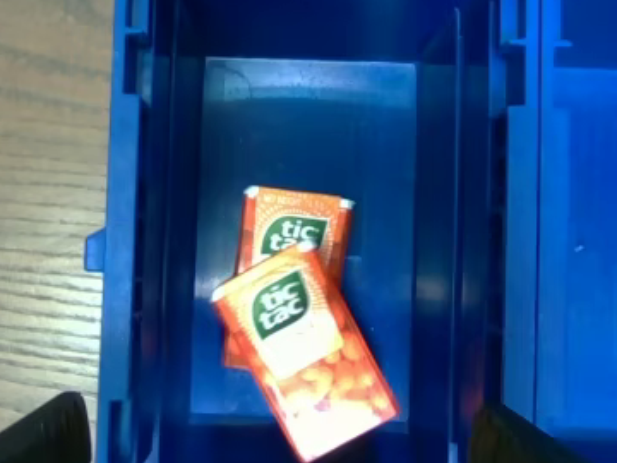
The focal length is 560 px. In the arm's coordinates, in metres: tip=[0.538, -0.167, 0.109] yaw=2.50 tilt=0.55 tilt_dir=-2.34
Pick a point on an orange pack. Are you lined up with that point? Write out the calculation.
Orange pack: pixel (288, 321)
Where the gripper would land: (265, 365)
Gap right in the image ≈ 0.007 m
Gap up in the image ≈ 0.013 m
Image right, in the arm's axes = (cos(yaw), sin(yaw)) = (cos(2.50), sin(2.50)) = (-0.801, 0.598)
Image up, in the arm's axes = (-sin(yaw), cos(yaw)) = (-0.598, -0.801)
Move = gap right × image right + gap up × image up = 0.007 × (-0.801, 0.598) + 0.013 × (-0.598, -0.801) = (-0.013, -0.006) m
New position = tip + move = (0.538, -0.167) + (-0.013, -0.006) = (0.525, -0.173) m
Distance to move = √((-0.013)² + (-0.006)²) = 0.014 m
Lined up (within 0.02 m)? 0.014 < 0.02, so yes
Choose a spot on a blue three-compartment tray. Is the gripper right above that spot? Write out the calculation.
Blue three-compartment tray: pixel (551, 90)
Where the gripper would land: (265, 365)
Gap right in the image ≈ 0.064 m
Gap up in the image ≈ 0.070 m
Image right, in the arm's axes = (cos(yaw), sin(yaw)) = (cos(2.50), sin(2.50)) = (-0.801, 0.598)
Image up, in the arm's axes = (-sin(yaw), cos(yaw)) = (-0.598, -0.801)
Move = gap right × image right + gap up × image up = 0.064 × (-0.801, 0.598) + 0.070 × (-0.598, -0.801) = (-0.093, -0.018) m
New position = tip + move = (0.538, -0.167) + (-0.093, -0.018) = (0.445, -0.185) m
Distance to move = √((-0.093)² + (-0.018)²) = 0.095 m
Lined up (within 0.02 m)? 0.095 ≥ 0.02, so no
